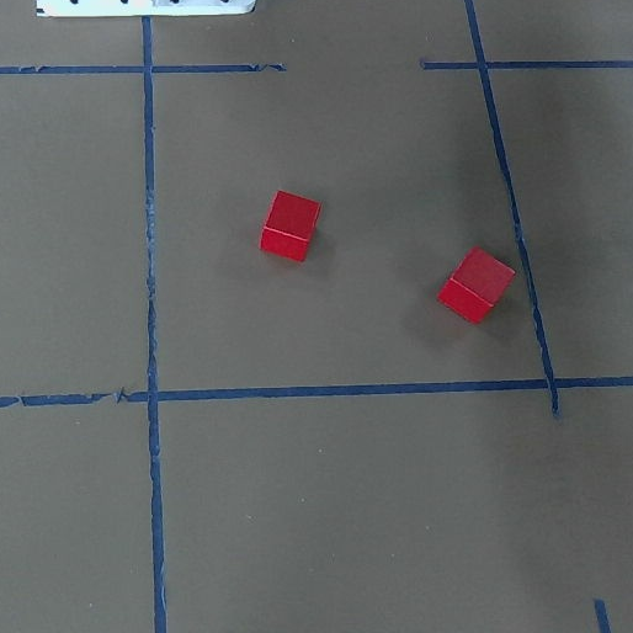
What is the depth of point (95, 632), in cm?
74.9
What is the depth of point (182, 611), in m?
0.753
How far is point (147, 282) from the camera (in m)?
0.883
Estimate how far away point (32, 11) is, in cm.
102.6
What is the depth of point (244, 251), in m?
0.905
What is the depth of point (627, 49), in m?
1.046
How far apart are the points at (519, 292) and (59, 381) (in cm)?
48.7
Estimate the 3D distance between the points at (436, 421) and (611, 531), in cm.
18.7
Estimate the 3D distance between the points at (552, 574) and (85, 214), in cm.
58.1
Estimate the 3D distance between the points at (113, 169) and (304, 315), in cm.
26.7
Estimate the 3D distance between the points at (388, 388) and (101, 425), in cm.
28.6
